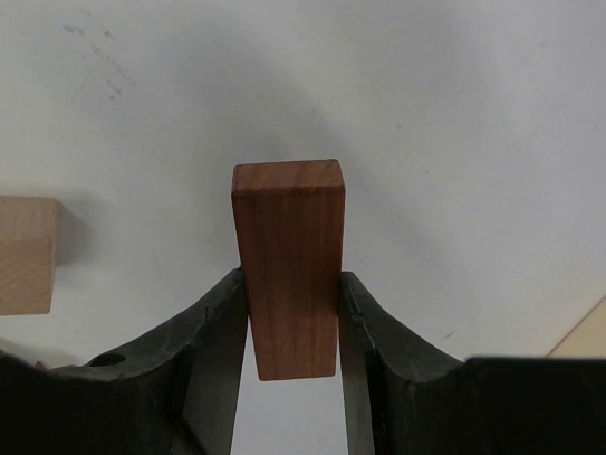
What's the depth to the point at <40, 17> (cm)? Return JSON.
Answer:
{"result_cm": 13.2}
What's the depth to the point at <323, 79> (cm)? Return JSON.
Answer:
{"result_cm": 17.6}
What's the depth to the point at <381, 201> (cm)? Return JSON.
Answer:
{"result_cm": 21.9}
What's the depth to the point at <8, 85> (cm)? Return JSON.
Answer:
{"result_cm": 13.7}
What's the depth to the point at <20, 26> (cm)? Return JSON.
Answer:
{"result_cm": 13.1}
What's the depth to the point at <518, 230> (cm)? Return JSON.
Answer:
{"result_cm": 27.2}
